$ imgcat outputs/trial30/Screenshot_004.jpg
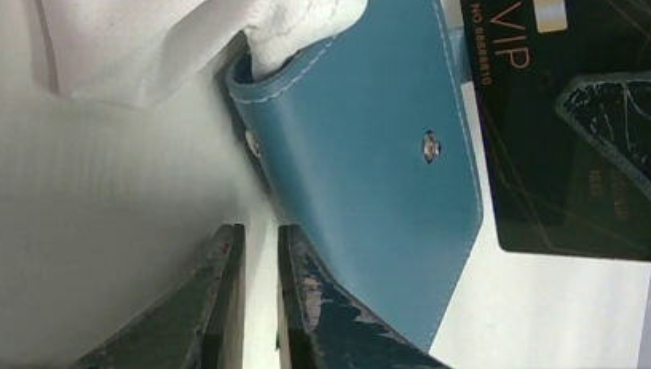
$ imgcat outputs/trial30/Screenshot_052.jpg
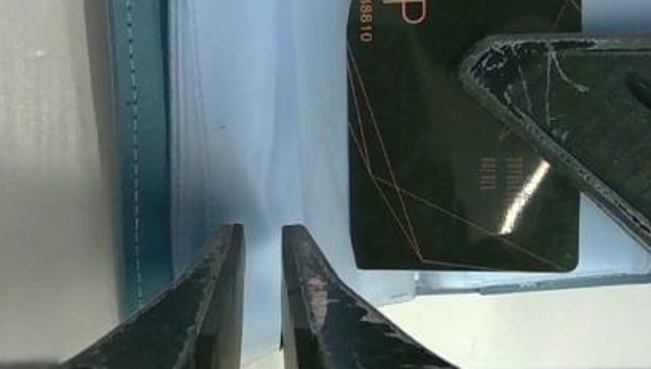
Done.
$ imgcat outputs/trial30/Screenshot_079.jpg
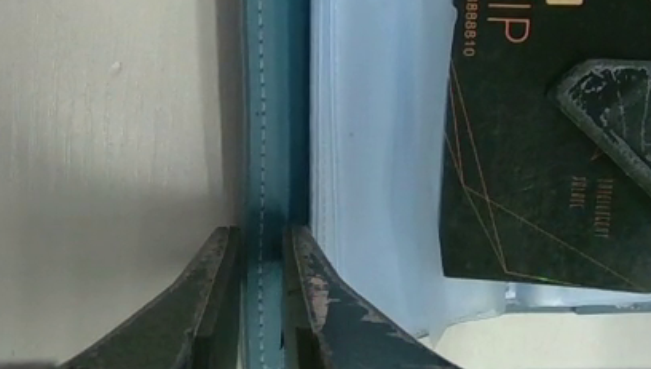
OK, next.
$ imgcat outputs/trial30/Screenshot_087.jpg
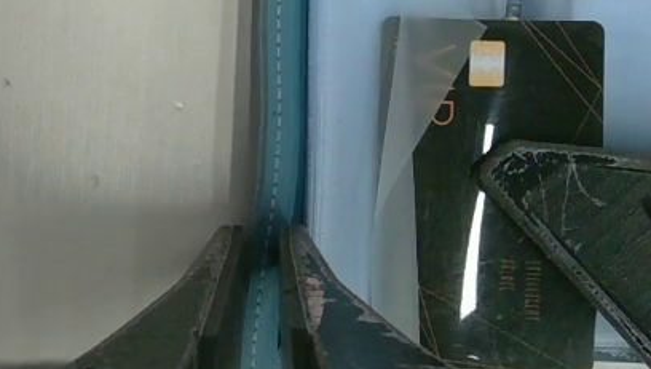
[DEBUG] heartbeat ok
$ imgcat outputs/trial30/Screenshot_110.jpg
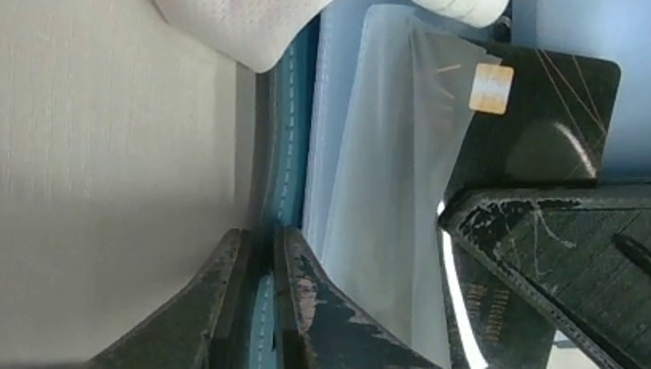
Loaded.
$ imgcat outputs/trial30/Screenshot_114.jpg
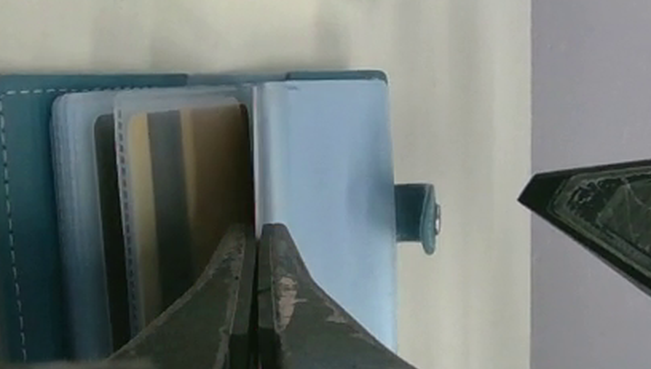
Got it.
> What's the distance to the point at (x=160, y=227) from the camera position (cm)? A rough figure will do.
13
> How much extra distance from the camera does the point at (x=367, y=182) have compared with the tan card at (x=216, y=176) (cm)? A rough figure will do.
7
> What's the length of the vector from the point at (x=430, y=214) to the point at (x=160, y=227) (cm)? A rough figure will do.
12
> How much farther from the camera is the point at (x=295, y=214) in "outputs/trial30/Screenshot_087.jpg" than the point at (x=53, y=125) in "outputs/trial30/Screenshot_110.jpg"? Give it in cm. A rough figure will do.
3
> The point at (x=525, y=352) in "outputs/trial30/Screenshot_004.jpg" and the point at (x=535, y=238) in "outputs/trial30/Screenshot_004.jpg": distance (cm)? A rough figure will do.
13
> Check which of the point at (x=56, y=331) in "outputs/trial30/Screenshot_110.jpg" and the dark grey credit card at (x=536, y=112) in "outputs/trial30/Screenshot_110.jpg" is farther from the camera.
dark grey credit card at (x=536, y=112) in "outputs/trial30/Screenshot_110.jpg"
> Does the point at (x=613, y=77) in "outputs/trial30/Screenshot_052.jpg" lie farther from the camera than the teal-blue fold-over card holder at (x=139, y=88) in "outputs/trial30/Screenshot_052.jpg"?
Yes
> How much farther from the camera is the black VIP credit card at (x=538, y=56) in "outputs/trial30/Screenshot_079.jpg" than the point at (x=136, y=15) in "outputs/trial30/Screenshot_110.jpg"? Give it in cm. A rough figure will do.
4
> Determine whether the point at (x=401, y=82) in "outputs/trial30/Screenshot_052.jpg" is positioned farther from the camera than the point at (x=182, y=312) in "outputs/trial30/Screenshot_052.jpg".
Yes
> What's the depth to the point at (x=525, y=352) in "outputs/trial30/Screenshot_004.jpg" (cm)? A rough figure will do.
34
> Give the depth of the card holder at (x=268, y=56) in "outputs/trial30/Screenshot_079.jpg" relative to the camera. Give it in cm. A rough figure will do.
14
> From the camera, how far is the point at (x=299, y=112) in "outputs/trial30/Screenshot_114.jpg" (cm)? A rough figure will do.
18
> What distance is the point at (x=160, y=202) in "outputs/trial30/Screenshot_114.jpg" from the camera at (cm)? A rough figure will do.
13
